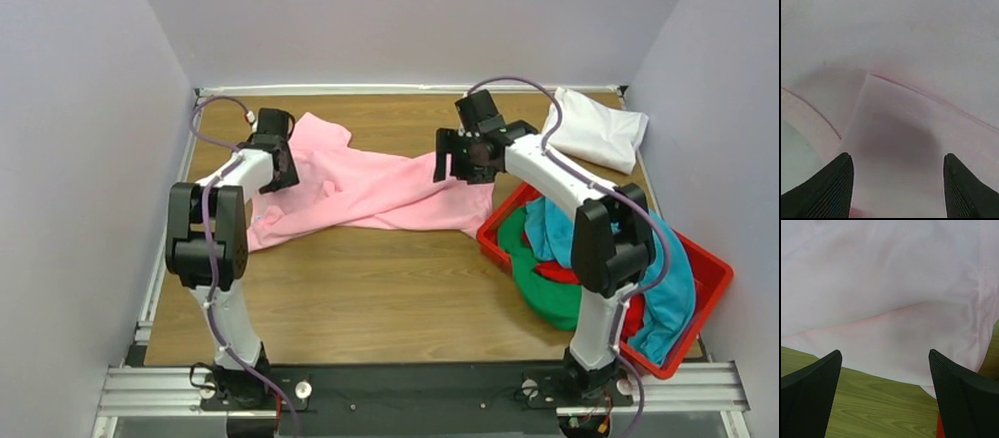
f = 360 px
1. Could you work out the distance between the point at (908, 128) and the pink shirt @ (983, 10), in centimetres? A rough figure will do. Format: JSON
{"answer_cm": 6}
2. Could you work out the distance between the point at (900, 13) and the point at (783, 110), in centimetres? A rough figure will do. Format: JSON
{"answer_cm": 7}
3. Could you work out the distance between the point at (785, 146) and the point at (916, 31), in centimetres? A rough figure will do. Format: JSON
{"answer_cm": 8}
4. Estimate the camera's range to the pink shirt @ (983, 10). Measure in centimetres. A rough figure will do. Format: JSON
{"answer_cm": 15}
